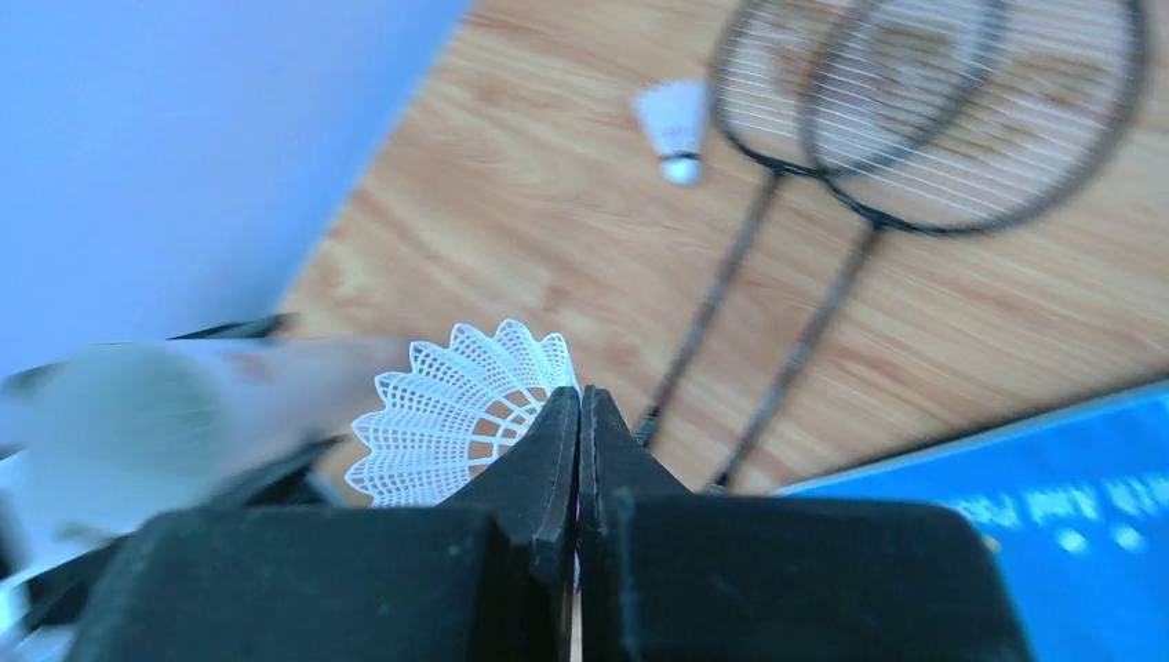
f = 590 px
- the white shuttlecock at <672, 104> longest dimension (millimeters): 81
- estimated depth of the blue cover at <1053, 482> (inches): 13.2
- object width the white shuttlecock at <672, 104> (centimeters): 4.9
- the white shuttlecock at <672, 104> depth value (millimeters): 490
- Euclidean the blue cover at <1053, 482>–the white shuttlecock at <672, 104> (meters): 0.370
